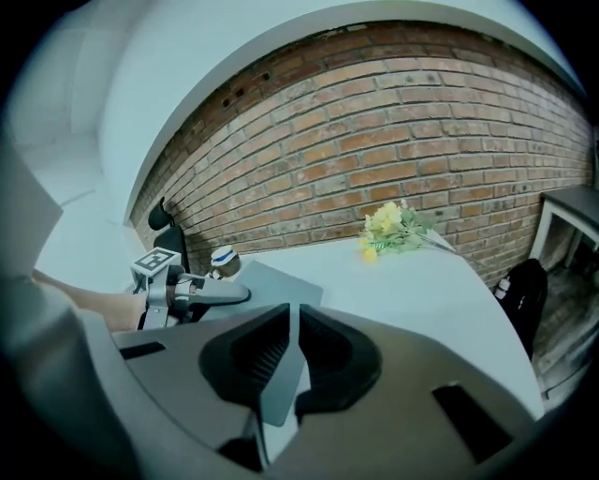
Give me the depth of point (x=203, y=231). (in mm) around 791 mm
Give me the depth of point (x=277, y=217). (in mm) around 590 mm
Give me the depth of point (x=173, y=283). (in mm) around 161 mm
